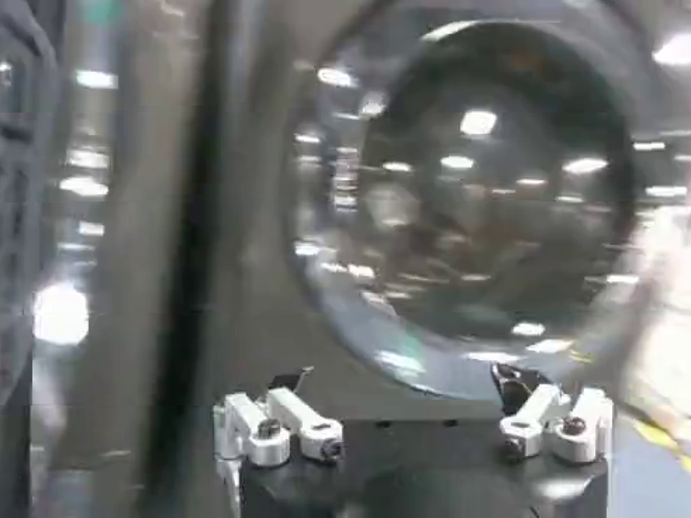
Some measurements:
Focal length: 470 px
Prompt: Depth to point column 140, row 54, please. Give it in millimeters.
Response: The depth of point column 140, row 54 is 566 millimeters.

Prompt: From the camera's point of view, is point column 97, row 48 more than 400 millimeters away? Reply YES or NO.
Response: YES

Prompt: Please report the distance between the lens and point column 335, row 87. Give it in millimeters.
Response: The camera sees point column 335, row 87 at a depth of 583 millimeters.

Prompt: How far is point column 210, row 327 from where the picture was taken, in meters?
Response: The camera sees point column 210, row 327 at a depth of 0.640 meters.

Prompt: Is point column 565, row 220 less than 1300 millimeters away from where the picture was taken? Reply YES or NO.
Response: YES

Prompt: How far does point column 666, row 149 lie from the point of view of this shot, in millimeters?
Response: The distance from the camera to point column 666, row 149 is 620 millimeters.

